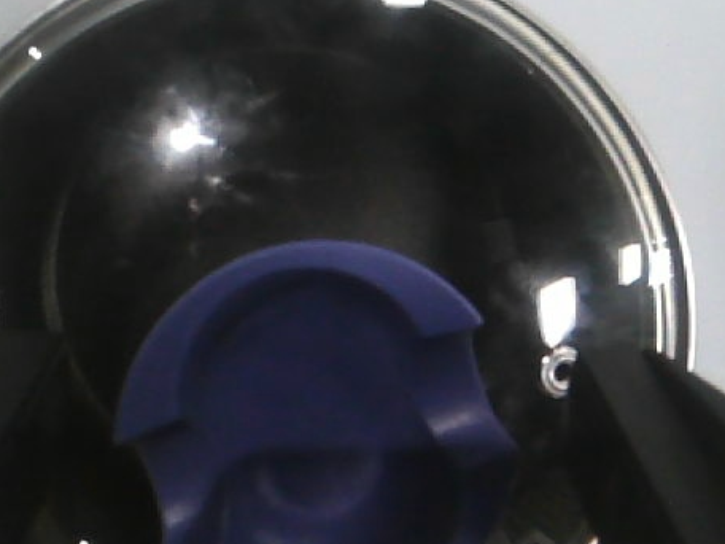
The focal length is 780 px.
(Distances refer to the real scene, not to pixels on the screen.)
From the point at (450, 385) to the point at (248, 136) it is 0.135 meters.
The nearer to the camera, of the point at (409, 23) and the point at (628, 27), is the point at (409, 23).
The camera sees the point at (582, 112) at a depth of 0.170 meters.
